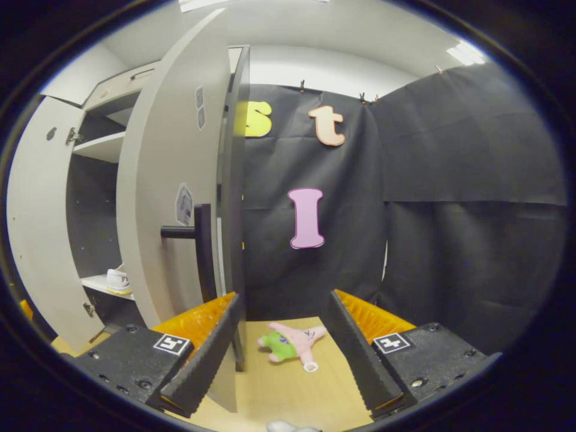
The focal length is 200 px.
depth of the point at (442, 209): 582 mm
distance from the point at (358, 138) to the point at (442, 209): 591 mm
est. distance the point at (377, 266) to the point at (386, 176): 559 mm
